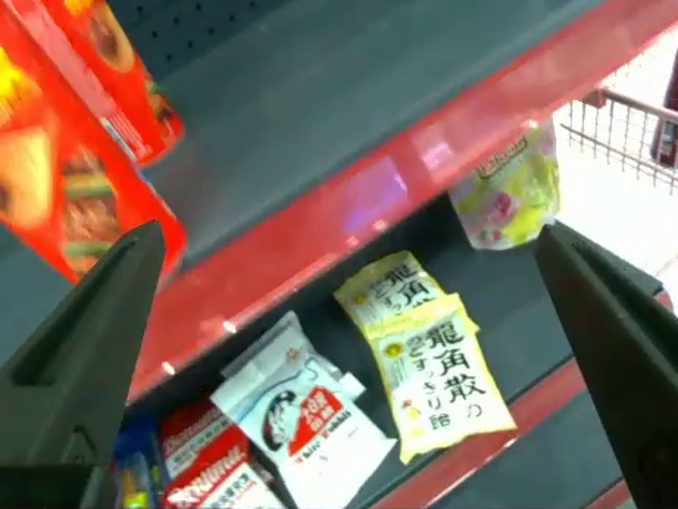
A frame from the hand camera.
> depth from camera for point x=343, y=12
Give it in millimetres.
421
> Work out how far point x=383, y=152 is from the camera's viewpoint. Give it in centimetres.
26.7
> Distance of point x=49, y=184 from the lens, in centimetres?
20.3
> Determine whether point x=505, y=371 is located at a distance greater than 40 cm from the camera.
yep
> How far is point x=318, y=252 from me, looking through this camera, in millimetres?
269
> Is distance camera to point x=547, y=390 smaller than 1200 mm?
yep
